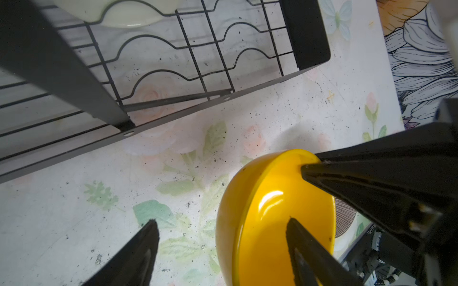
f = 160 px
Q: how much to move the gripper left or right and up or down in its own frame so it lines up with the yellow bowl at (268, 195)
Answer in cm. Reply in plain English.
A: Aligning the claw with the yellow bowl at (268, 195) in the gripper frame takes 4.2 cm right and 2.2 cm down.
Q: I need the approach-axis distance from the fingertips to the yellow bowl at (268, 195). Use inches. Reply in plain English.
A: The forward distance from the fingertips along the gripper's axis to the yellow bowl at (268, 195) is 1.9 in.
